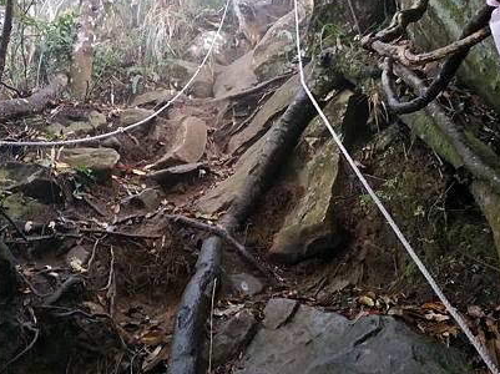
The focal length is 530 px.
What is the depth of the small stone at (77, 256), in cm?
327.5
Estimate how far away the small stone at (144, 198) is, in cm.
407.4
